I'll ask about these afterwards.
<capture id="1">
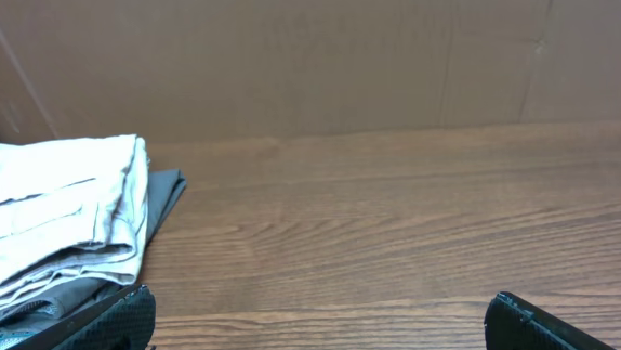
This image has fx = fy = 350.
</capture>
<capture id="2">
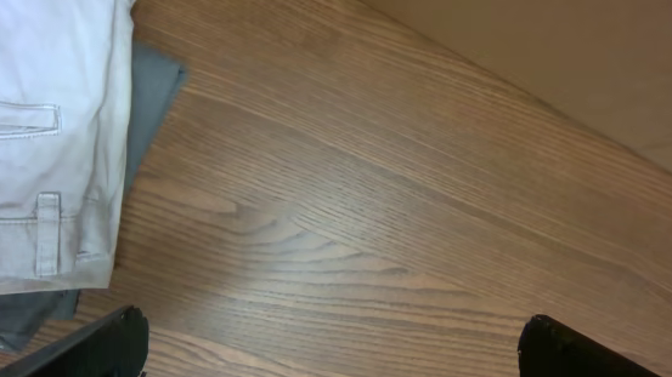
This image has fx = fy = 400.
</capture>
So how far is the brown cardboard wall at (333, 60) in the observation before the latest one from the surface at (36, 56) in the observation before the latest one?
~45.6 cm.
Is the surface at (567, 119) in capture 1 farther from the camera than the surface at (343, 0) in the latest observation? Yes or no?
Yes.
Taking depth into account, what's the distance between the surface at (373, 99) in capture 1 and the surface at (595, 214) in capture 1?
~34.5 cm.
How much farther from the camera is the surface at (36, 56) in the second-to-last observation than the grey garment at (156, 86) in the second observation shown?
21.9 cm.
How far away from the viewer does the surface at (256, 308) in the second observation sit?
~36.4 cm.
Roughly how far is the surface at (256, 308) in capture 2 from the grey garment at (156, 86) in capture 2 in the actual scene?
~21.4 cm.
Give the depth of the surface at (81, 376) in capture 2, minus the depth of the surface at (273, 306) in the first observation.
-23.1 cm.
